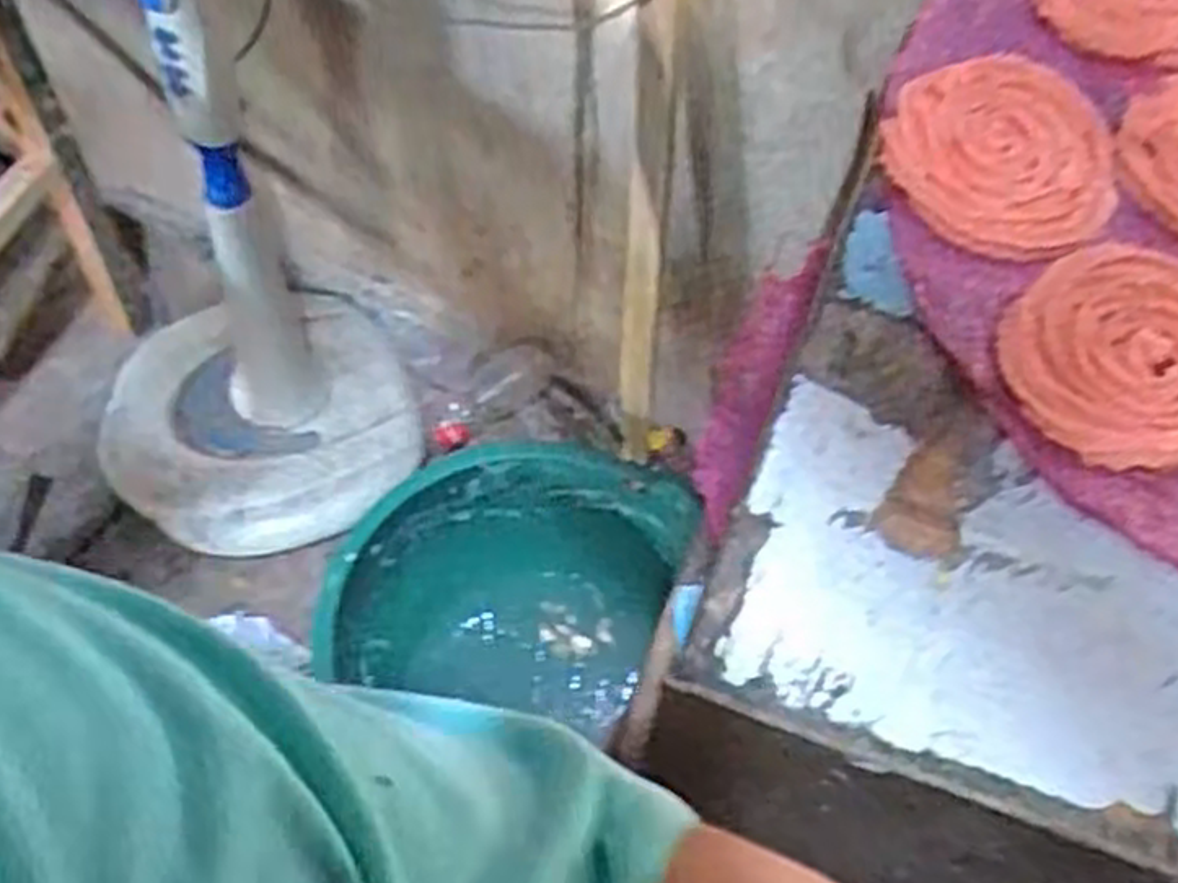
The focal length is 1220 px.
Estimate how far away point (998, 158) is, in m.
0.434
